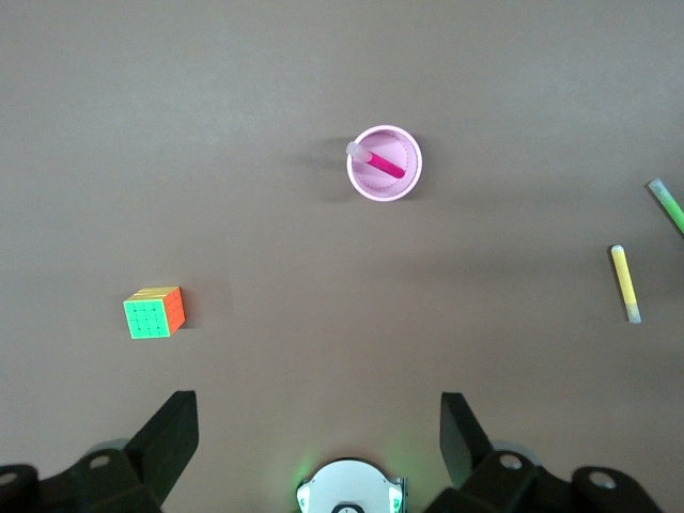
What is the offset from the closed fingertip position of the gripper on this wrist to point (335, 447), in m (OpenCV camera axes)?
(-0.007, 0.260, 0.550)

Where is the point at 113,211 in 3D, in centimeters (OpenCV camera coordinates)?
(-34.6, -7.5, 61.6)

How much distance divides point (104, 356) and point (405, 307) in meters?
0.501

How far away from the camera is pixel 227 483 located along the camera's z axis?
2.434 ft

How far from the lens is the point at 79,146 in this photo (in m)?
0.593

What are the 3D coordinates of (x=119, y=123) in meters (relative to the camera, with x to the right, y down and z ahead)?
(-0.321, -0.195, 0.583)

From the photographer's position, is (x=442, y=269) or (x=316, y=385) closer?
(x=442, y=269)

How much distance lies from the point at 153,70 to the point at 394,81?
0.330 meters

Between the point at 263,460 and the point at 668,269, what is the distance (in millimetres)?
723

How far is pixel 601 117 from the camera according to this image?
56.1cm

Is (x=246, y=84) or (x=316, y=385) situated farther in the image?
(x=316, y=385)

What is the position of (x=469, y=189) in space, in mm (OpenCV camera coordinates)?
(178, -102, 592)

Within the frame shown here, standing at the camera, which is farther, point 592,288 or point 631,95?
point 592,288

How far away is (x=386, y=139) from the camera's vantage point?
0.561 metres

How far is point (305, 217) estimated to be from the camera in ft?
2.001

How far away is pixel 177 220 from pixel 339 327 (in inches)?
11.58

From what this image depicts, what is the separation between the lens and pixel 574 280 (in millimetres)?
623

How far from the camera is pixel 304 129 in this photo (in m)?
0.578

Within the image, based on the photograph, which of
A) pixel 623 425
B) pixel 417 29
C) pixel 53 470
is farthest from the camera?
pixel 53 470

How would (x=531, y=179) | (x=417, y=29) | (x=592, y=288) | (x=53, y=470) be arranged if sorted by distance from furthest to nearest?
(x=53, y=470), (x=592, y=288), (x=531, y=179), (x=417, y=29)

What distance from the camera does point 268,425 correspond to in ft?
2.319

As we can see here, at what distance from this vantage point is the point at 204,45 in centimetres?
55.2

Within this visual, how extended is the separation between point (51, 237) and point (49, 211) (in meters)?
0.041

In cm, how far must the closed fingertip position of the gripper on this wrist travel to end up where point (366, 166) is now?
46.0

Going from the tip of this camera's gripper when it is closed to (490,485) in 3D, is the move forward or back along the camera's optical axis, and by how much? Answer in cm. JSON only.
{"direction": "back", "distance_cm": 6.9}

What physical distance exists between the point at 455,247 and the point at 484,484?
540 mm

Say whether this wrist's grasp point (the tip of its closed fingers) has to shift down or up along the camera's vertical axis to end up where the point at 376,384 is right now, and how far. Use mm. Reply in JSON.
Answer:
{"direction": "down", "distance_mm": 140}
